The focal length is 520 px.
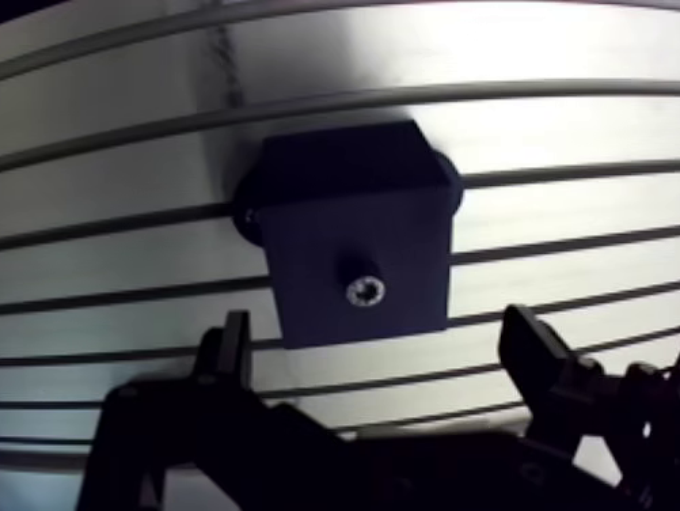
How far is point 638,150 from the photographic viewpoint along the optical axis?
265 mm

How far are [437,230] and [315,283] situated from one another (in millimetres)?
54

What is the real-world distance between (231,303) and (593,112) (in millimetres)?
236

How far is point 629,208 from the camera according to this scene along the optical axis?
28.8cm

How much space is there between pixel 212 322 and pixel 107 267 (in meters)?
0.07

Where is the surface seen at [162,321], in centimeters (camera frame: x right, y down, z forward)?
(-11.0, 4.1, 30.9)

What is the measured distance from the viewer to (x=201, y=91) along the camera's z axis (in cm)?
23.0

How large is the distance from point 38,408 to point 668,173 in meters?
0.49

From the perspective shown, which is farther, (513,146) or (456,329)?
(456,329)

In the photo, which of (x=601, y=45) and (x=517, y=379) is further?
(x=601, y=45)

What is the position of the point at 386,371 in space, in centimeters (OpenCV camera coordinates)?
(3.2, 7.9, 35.0)

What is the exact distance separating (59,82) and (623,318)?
392mm

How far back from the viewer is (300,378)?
34.7 centimetres

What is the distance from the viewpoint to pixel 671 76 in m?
0.24

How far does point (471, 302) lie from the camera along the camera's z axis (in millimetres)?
320

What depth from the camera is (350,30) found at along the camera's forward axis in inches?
8.69

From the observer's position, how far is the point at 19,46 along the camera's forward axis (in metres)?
0.20

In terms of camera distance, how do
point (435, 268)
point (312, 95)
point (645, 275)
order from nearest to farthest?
1. point (435, 268)
2. point (312, 95)
3. point (645, 275)

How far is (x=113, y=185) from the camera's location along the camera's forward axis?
0.25m

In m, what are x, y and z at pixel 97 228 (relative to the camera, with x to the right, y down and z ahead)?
(-0.138, -0.015, 0.274)

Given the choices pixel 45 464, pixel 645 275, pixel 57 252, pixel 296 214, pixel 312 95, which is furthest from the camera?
pixel 45 464

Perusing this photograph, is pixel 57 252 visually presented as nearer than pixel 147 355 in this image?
Yes

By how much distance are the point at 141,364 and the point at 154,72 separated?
200 millimetres
